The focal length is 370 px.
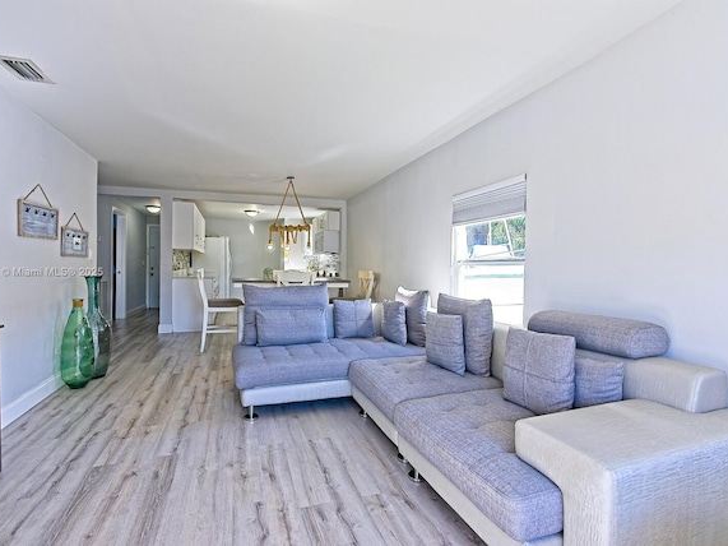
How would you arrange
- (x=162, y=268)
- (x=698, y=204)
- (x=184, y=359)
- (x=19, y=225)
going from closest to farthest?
(x=698, y=204) < (x=19, y=225) < (x=184, y=359) < (x=162, y=268)

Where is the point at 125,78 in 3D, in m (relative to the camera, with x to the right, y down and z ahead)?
(-1.58, -1.28, 2.37)

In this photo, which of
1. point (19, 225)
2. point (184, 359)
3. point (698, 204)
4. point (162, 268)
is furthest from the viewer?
point (162, 268)

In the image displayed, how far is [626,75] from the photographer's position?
6.79 feet

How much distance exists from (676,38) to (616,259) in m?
1.09

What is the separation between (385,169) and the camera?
4795 millimetres

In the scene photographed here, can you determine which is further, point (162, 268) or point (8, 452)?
point (162, 268)

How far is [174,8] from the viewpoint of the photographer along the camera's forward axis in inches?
67.8

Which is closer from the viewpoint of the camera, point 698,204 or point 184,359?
point 698,204

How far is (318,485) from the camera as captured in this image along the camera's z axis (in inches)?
76.0

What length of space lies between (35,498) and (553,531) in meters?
2.33

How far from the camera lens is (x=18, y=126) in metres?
2.68

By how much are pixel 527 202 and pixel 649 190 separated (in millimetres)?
840

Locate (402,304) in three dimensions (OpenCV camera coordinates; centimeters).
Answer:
(36, 30, 353)

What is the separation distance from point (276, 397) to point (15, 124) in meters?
2.83

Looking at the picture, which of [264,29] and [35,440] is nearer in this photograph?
[264,29]

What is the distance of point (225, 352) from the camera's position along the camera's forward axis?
472 cm

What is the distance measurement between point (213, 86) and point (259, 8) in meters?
0.92

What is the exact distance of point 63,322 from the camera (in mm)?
3468

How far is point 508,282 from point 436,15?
80.8 inches

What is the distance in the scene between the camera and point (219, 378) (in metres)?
3.67

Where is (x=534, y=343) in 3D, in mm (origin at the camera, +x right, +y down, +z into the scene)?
(887, 370, 1968)

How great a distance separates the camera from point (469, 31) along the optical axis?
195cm
